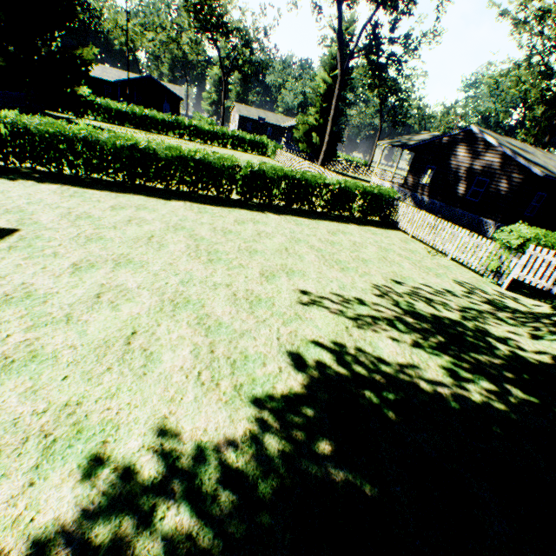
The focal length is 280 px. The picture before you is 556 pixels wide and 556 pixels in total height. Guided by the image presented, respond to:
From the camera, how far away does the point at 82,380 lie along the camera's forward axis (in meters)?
3.51

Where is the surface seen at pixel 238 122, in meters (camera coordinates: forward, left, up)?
(63.03, 8.96, 35.16)

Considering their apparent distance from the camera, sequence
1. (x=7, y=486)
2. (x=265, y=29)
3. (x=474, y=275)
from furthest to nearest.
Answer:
(x=265, y=29) > (x=474, y=275) > (x=7, y=486)

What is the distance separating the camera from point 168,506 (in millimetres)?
2607

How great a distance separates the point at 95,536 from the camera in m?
2.33

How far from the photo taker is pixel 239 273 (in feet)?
22.7

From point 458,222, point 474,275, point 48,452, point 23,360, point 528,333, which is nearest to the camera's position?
point 48,452

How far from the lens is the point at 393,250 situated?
1159cm

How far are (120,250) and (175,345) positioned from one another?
351 cm

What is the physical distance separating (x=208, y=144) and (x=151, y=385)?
116ft

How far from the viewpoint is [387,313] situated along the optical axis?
680 cm

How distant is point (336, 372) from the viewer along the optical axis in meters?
4.64

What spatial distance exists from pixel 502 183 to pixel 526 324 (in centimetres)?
1581

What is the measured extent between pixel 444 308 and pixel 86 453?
8253 millimetres

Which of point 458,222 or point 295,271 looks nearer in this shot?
point 295,271

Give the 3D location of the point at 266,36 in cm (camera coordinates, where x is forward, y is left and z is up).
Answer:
(4706, 199, 4081)

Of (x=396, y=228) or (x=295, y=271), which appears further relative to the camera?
(x=396, y=228)

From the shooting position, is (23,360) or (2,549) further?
(23,360)

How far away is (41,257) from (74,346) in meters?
2.91

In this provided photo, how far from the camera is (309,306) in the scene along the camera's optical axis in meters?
6.28

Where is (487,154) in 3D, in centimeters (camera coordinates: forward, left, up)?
(1991, -1502, 886)

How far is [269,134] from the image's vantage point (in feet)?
240

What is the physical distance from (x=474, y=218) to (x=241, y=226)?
63.3 feet
